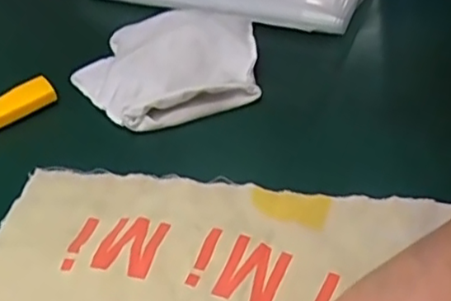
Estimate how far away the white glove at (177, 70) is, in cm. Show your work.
Opposite edges: (71, 82), (253, 27)
Real size ≈ 12.2 cm
Apparent size = √((253 - 71)² + (82 - 27)²) = 190 px
Focal length ≈ 620 px
Distance = focal length × real size / apparent size = 620 × 12.2 / 190 = 39.8 cm
